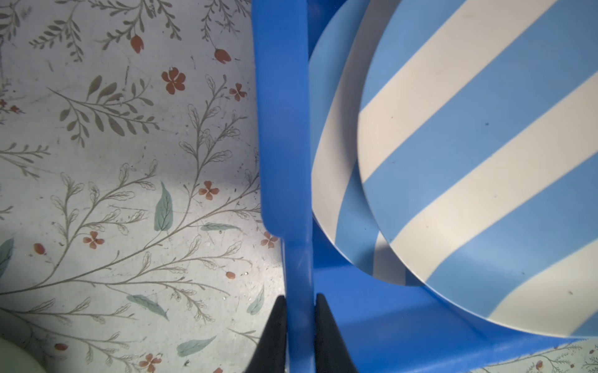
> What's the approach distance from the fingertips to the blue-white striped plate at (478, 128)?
42 millimeters ahead.
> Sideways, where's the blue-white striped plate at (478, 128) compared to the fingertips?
That's 89 millimeters right.
